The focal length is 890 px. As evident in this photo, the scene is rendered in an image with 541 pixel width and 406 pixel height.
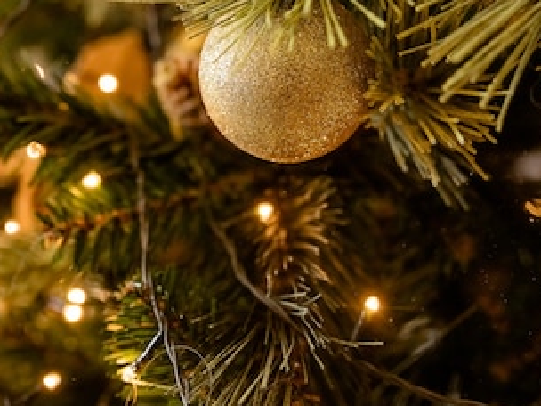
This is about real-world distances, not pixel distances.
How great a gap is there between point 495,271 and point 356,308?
0.22 ft

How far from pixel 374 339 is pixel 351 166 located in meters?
0.09

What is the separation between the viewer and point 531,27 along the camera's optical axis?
0.88 feet

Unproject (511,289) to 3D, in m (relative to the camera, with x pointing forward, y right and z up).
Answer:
(0.40, 0.11, -0.04)

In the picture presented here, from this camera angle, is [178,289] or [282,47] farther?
[178,289]

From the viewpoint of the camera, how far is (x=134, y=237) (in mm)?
453

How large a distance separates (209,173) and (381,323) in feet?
0.38

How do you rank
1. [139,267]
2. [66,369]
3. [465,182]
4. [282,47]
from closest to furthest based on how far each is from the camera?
1. [282,47]
2. [465,182]
3. [139,267]
4. [66,369]

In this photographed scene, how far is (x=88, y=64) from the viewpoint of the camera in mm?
612

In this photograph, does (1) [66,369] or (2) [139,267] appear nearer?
(2) [139,267]

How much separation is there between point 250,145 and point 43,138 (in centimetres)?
15

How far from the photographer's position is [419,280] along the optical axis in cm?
45

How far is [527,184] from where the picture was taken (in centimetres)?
40

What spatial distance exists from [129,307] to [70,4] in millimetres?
433

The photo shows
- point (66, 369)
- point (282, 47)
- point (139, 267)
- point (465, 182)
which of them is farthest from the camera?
point (66, 369)

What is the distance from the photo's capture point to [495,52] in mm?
259

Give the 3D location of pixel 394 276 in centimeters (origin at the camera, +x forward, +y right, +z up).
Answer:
(45, 6, -4)

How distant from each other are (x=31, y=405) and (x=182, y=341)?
7.3 inches

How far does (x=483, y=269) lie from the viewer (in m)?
0.42

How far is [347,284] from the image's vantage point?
0.43 m

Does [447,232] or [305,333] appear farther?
[447,232]

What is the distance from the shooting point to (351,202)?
45 centimetres

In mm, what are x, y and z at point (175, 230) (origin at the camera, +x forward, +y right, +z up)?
(459, -49, -14)
